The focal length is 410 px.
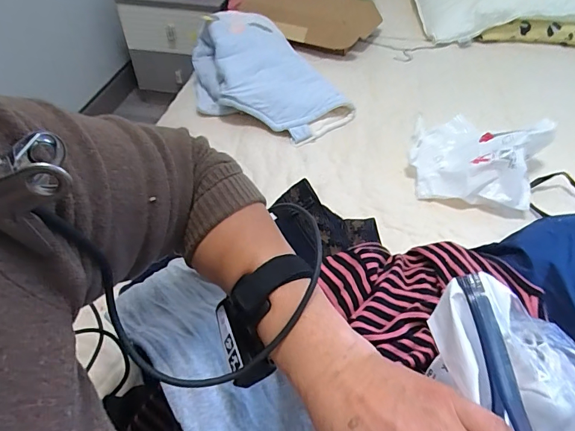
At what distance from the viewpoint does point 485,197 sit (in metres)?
0.781

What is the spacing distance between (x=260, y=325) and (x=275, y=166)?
2.046 ft

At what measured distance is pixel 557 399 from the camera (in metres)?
0.265

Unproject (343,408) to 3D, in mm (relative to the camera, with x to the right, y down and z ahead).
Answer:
(35, 119, 252)

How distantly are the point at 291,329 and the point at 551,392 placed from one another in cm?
17.8

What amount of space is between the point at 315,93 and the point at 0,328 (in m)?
0.922

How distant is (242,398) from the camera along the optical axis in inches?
15.75

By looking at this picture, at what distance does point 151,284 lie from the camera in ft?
1.707

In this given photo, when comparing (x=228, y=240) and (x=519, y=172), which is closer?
(x=228, y=240)

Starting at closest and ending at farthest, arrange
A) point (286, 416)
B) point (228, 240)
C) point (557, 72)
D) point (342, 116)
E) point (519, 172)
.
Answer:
point (228, 240)
point (286, 416)
point (519, 172)
point (342, 116)
point (557, 72)

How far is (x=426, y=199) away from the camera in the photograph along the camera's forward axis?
817mm

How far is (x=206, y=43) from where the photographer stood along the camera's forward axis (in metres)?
1.112

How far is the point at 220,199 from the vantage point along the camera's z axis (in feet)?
1.070

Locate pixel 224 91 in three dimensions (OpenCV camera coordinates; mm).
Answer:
(-153, -302, 992)

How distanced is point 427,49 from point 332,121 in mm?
529

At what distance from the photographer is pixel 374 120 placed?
100.5cm

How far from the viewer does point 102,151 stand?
0.245 m

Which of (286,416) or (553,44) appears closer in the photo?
(286,416)

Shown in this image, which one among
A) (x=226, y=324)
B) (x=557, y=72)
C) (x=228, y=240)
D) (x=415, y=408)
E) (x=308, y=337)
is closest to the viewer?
(x=415, y=408)

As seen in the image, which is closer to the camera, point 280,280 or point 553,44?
point 280,280

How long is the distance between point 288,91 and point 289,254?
75.1 cm

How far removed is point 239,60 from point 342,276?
0.702 metres

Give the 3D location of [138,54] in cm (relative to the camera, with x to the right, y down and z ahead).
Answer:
(-76.7, -83.1, 211.1)
